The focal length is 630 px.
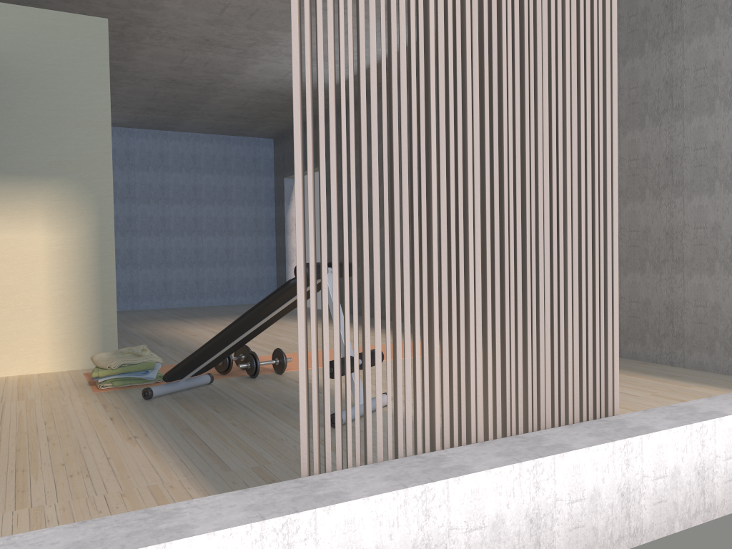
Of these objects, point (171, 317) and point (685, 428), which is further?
point (171, 317)

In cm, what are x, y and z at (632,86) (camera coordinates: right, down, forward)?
(187, -131, 444)

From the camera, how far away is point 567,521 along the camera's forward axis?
64.9 inches

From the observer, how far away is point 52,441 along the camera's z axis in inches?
108

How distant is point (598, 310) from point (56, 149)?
390 cm

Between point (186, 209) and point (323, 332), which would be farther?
point (186, 209)

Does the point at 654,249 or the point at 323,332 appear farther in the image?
the point at 654,249

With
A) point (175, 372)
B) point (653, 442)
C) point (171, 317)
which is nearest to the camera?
point (653, 442)

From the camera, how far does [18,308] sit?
433cm

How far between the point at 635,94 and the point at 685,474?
10.8 feet

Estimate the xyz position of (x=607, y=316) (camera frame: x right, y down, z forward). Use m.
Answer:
(0.77, 0.13, 2.01)

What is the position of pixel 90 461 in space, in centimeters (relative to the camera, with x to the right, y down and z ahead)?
(-107, 72, 246)

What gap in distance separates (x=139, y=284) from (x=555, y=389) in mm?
8798

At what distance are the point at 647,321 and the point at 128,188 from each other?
7.80 metres

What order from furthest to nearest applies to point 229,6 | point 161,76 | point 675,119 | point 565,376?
point 161,76, point 229,6, point 675,119, point 565,376

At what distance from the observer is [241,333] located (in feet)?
11.1

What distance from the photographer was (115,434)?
9.26 ft

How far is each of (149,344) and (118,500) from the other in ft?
12.7

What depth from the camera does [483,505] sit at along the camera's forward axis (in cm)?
151

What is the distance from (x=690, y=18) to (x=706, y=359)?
2180 millimetres

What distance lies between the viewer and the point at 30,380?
4.14 m

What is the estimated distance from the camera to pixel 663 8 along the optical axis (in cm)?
421

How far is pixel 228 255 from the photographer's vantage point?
10371mm
